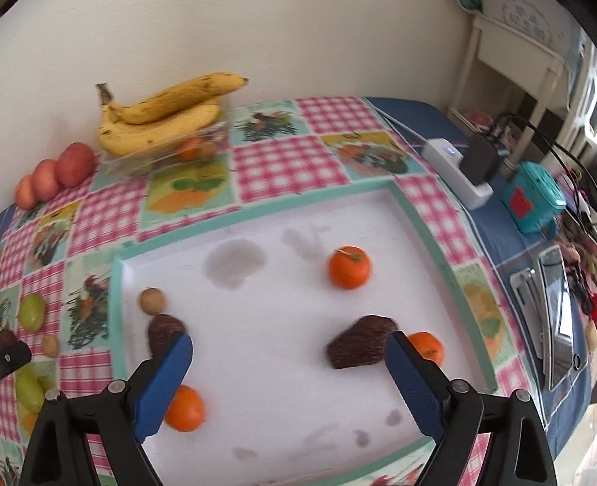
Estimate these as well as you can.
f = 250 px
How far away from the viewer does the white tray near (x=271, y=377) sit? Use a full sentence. The white tray near (x=271, y=377) lies at roughly 6.7in from the camera.
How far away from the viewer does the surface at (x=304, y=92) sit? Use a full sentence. The surface at (x=304, y=92) lies at roughly 16.2in from the camera.
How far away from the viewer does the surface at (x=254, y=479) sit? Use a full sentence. The surface at (x=254, y=479) lies at roughly 4.9in from the camera.
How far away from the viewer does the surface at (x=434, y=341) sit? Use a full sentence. The surface at (x=434, y=341) lies at roughly 6.2in from the camera.
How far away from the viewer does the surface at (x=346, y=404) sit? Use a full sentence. The surface at (x=346, y=404) lies at roughly 6.3in from the camera.
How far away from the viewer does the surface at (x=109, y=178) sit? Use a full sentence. The surface at (x=109, y=178) lies at roughly 12.1in from the camera.
